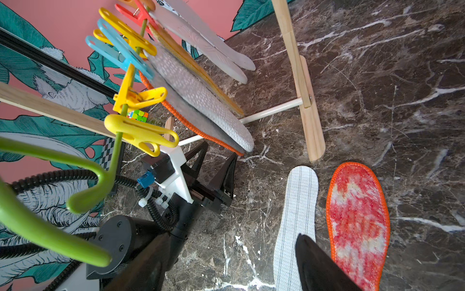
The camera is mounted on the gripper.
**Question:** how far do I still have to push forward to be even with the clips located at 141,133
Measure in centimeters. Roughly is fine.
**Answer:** The clips located at 141,133: 8 cm.

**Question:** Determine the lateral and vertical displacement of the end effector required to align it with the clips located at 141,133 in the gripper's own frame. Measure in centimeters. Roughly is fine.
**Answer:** Move 8 cm left and 3 cm up.

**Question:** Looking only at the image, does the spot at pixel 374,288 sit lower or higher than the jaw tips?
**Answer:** The spot at pixel 374,288 is lower in the image.

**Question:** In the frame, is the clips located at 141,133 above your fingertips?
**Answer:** Yes.

